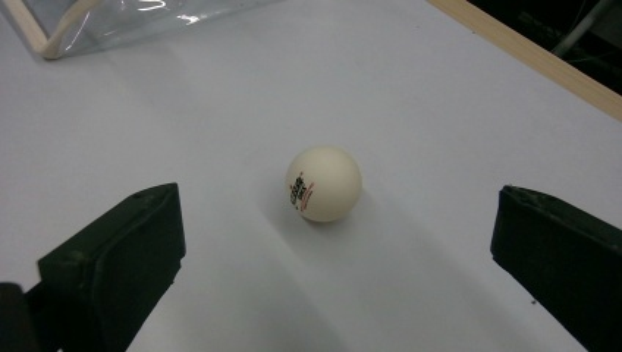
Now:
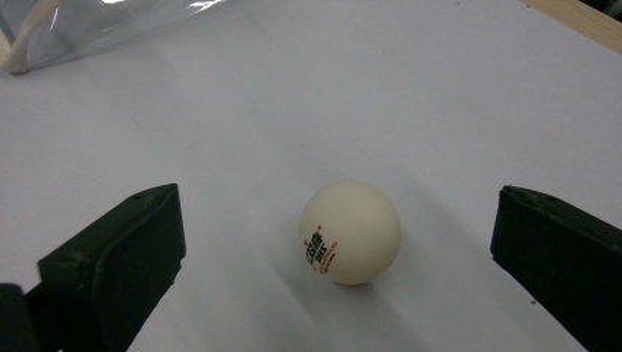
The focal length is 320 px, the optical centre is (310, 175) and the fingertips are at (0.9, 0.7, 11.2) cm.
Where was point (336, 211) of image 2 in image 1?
[314, 162]
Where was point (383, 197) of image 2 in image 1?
[349, 158]
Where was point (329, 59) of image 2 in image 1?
[312, 63]
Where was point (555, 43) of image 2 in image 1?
[493, 62]
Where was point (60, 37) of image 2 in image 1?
[87, 32]
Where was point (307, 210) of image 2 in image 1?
[292, 165]
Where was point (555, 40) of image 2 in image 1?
[493, 60]
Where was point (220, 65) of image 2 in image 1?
[222, 63]
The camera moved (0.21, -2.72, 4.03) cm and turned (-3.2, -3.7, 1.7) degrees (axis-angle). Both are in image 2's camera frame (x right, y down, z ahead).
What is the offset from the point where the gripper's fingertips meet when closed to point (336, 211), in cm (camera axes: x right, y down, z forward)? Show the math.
Match in image 1: (314, 162)
Lens distortion: small
Without the rotation = (314, 162) rotated by (3.2, 3.7, -1.7) degrees = (334, 144)
Disparity in y = 144 - 211 = -67 px
Pixels from centre = 144 - 175 = -31 px
Depth = (focal length * move down - pixels from centre * move ahead) / disparity = (320 * (-2.72) - (-31) * 4.03) / (-67) = (-870.4 - (-124.93)) / (-67) = -745.47 / (-67) = 11.1 cm
Right of the camera = (x - centre x) * depth / focal length = (336 - 310) * 11.1 / 320 = 0.9 cm
Down from the camera = (y - centre y) * depth / focal length = (211 - 175) * 11.1 / 320 = 1.2 cm
From the fingertips = (right, down, depth) - fingertips = (0.9, 1.2, 11.1) - (0.9, 0.7, 11.2) = (0.0, 0.5, -0.1) cm
Between the fingers? yes
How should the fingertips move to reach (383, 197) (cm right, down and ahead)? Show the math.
Match in image 1: (349, 158)
Lens distortion: small
Without the rotation = (349, 158) rotated by (3.2, 3.7, -1.7) degrees = (370, 138)
Disparity in y = 138 - 197 = -59 px
Pixels from centre = 138 - 175 = -37 px
Depth = (focal length * move down - pixels from centre * move ahead) / disparity = (320 * (-2.72) - (-37) * 4.03) / (-59) = (-870.4 - (-149.11)) / (-59) = -721.29 / (-59) = 12.2 cm
Right of the camera = (x - centre x) * depth / focal length = (383 - 310) * 12.2 / 320 = 2.8 cm
Down from the camera = (y - centre y) * depth / focal length = (197 - 175) * 12.2 / 320 = 0.8 cm
From the fingertips = (right, down, depth) - fingertips = (2.8, 0.8, 12.2) - (0.9, 0.7, 11.2) = (1.9, 0.1, 1.0) cm
Between the fingers? maybe
